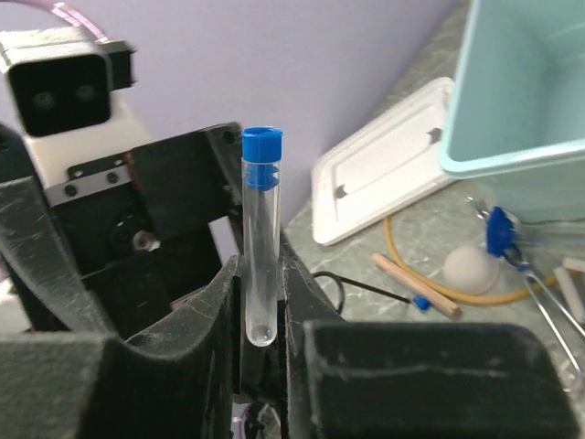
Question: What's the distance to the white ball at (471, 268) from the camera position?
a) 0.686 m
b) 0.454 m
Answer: b

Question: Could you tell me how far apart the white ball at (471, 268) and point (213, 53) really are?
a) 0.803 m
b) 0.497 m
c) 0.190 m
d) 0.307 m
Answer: b

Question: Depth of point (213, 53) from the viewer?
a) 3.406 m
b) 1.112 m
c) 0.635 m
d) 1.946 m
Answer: c

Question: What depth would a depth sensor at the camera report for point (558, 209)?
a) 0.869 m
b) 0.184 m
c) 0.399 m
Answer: c

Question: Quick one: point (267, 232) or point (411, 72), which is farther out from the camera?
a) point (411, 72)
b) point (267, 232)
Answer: a

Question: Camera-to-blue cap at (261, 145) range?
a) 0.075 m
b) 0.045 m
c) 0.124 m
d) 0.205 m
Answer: c

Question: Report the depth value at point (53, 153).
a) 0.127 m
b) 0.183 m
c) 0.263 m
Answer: b

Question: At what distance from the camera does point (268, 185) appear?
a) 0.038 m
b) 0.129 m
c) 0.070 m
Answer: b

